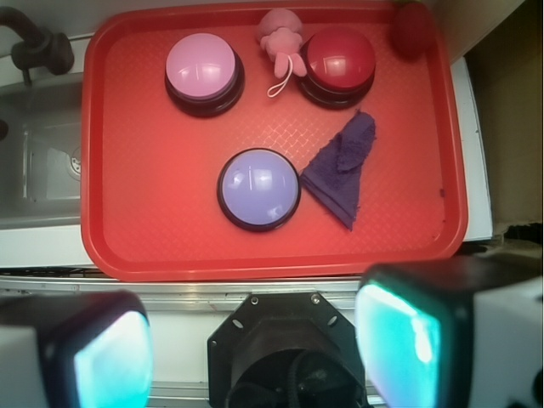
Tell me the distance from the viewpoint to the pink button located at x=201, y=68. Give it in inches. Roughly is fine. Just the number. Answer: 11
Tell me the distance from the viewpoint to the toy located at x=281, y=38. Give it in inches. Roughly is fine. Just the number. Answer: 11
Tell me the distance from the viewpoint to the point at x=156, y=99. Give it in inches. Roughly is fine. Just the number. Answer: 12
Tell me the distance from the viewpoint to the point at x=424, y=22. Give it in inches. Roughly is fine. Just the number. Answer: 11
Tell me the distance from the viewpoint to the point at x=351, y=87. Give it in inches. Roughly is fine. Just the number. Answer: 11
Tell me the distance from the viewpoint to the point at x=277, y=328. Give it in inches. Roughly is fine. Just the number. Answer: 10
